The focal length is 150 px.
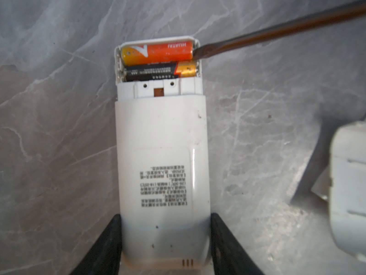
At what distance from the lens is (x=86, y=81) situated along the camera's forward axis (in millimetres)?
111

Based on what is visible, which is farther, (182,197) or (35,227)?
(35,227)

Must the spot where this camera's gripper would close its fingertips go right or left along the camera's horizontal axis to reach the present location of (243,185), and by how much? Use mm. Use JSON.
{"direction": "right", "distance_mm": 48}

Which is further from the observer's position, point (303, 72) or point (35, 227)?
point (35, 227)

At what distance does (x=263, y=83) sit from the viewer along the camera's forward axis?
3.80 inches

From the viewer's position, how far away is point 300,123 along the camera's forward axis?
0.095 m

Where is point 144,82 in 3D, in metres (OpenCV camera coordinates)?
(-0.023, -0.029, 0.086)

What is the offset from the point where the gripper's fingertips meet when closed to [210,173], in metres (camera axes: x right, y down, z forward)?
(0.028, -0.028, 0.008)

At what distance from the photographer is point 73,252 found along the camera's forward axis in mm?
118

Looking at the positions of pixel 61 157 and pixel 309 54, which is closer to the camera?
pixel 309 54

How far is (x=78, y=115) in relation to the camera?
4.44 inches

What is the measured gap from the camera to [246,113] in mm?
98

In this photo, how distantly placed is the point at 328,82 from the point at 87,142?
0.159m

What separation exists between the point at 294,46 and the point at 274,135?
48mm

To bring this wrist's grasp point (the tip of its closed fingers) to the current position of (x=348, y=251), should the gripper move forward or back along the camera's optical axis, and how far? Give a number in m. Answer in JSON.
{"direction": "back", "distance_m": 0.020}

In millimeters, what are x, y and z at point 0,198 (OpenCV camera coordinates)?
(-170, 54, 126)

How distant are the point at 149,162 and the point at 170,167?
0.012 meters

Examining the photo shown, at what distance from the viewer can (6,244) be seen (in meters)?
0.127

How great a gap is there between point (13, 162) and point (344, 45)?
0.250 meters

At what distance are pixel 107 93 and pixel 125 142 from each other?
48mm

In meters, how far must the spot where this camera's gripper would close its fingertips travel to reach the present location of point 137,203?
0.023

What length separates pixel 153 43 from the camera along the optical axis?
89mm

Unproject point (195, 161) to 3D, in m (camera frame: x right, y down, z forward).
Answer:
(0.006, 0.012, 0.086)

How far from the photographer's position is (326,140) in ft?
0.310

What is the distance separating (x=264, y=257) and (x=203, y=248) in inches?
1.64
